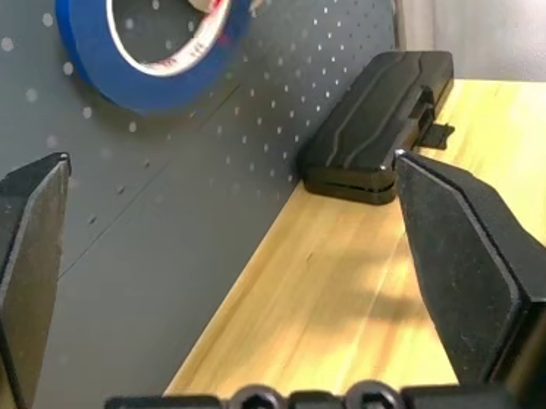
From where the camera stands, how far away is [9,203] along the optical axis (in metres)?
0.096

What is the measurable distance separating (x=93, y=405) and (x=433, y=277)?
25.2 centimetres

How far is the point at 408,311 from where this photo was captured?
0.398 metres

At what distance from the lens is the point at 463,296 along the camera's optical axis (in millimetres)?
103

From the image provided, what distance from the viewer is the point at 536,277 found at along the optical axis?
88 mm

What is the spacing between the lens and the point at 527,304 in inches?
3.34

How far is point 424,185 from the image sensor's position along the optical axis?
121mm

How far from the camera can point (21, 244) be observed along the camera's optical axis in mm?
88

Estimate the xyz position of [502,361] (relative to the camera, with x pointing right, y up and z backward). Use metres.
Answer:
(0.034, -0.023, -0.091)

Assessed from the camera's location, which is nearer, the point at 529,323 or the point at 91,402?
the point at 529,323

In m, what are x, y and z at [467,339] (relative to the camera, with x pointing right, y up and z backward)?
(0.032, -0.022, -0.101)

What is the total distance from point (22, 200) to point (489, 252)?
0.077 metres

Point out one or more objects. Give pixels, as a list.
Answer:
- black box (372, 126)

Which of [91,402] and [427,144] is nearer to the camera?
[91,402]

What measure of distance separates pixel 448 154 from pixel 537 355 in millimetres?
510

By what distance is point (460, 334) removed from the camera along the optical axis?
4.07 inches

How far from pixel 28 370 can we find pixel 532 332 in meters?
0.076
